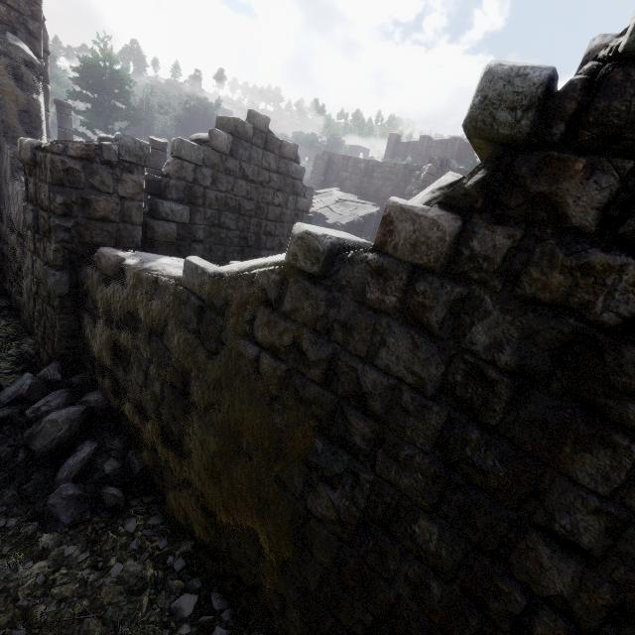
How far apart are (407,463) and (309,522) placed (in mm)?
1334

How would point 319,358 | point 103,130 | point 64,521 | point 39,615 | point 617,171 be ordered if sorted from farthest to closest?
1. point 103,130
2. point 64,521
3. point 39,615
4. point 319,358
5. point 617,171

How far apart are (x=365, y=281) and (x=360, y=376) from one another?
76 cm

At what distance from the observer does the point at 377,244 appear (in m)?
2.32

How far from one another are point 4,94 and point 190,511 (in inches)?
370

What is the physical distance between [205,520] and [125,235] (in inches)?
192

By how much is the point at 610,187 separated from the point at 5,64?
430 inches

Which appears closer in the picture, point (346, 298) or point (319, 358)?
point (346, 298)

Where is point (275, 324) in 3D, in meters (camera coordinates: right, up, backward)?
(-0.40, -0.07, -3.02)

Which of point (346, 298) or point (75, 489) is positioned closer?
point (346, 298)

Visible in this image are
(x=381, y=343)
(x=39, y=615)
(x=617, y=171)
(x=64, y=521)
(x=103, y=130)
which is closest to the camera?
(x=617, y=171)

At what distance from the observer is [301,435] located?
2.95 meters

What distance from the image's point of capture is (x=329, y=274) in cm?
261

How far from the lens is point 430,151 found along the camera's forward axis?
41.2 meters

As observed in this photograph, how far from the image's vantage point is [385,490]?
2551 millimetres

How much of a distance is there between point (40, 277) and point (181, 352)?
3.79 metres

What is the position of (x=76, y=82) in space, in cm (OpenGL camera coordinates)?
(-1994, 1945, -2631)

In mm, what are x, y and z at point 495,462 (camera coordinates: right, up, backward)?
(1146, -935, -2043)

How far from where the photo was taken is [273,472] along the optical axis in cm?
322

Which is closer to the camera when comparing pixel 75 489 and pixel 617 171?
pixel 617 171

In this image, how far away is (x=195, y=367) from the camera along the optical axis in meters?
3.82

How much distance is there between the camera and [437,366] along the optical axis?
220 cm

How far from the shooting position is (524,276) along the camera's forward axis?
1.82 metres
